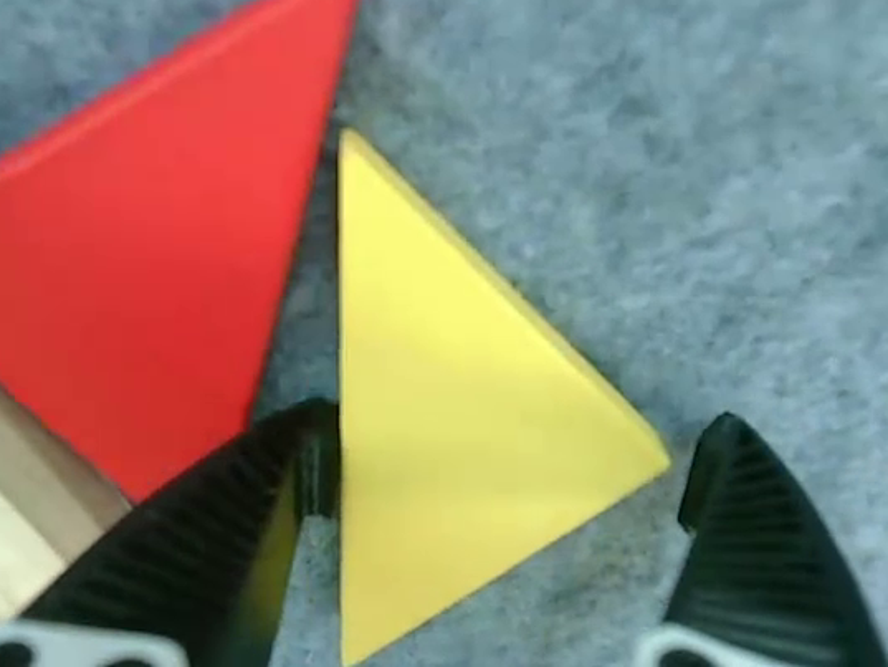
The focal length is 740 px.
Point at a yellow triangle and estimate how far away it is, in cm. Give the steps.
Pixel: (488, 442)
Endpoints: (342, 398), (621, 396)
Apparent size = √((621 − 342)² + (398 − 396)²) = 279 px
Real size ≈ 4.1 cm
Distance from the camera = focal length × real size ÷ apparent size = 740 × 4.1 ÷ 279 = 10.9 cm
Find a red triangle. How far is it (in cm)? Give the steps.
Pixel: (106, 268)
Endpoints: (110, 91), (268, 343)
Apparent size = √((268 − 110)² + (343 − 91)²) = 297 px
Real size ≈ 3.8 cm
Distance from the camera = focal length × real size ÷ apparent size = 740 × 3.8 ÷ 297 = 9.5 cm
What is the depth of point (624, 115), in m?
0.093
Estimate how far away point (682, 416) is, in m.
0.117
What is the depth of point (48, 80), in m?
0.089
